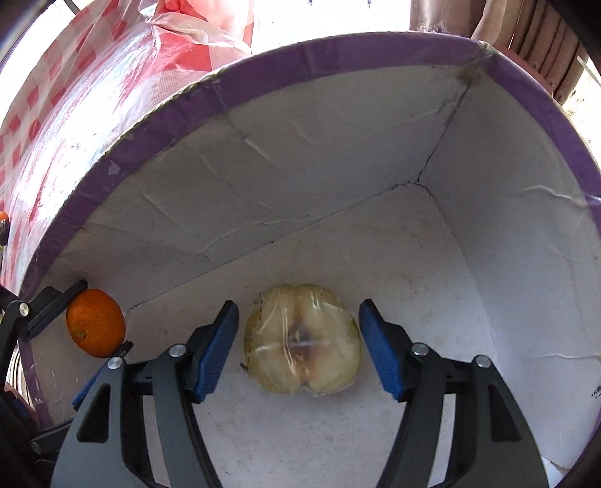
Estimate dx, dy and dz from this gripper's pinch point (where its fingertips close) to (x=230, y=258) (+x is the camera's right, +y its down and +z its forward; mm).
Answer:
(-49, -29, 25)

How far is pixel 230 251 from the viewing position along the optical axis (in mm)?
145

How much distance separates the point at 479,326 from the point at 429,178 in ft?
0.354

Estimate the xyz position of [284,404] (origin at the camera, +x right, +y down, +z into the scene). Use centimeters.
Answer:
(-1.0, 10.4, 12.8)

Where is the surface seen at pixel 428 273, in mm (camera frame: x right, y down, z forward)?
(83, 17, 133)

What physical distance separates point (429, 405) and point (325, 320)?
0.067 m

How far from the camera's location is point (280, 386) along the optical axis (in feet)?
0.339

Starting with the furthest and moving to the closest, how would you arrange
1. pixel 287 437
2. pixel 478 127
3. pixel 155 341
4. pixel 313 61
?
pixel 155 341, pixel 287 437, pixel 478 127, pixel 313 61

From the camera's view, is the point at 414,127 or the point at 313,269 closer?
the point at 414,127

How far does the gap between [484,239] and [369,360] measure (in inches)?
4.05

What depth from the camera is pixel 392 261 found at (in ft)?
0.456

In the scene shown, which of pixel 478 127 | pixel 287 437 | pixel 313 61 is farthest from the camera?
pixel 287 437

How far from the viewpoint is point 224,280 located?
0.505 feet

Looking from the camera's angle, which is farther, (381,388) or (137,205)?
(381,388)

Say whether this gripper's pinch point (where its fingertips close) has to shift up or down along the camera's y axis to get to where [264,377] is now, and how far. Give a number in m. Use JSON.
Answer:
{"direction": "down", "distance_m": 0.030}

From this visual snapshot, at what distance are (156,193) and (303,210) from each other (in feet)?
0.273

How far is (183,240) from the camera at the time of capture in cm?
11.4

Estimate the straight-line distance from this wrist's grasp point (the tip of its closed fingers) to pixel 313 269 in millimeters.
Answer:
29

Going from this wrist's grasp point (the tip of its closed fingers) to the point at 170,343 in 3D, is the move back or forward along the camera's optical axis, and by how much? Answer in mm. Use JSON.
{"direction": "forward", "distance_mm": 20}

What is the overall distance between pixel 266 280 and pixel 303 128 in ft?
0.330

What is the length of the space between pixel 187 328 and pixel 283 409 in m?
0.090

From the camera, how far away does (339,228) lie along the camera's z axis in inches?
5.88

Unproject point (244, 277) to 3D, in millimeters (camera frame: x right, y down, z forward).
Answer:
(-37, 20, 152)

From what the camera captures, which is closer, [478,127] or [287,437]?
[478,127]

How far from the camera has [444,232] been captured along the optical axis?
136 millimetres

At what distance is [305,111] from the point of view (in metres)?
0.068

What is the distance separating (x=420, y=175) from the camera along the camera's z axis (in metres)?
0.138
